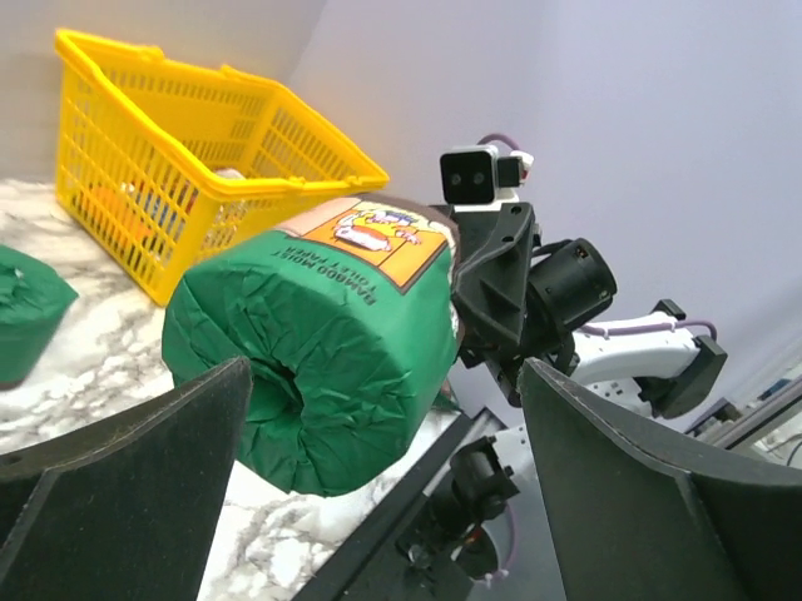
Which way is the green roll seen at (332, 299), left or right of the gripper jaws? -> Left
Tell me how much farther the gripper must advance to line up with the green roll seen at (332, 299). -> 2.7 cm
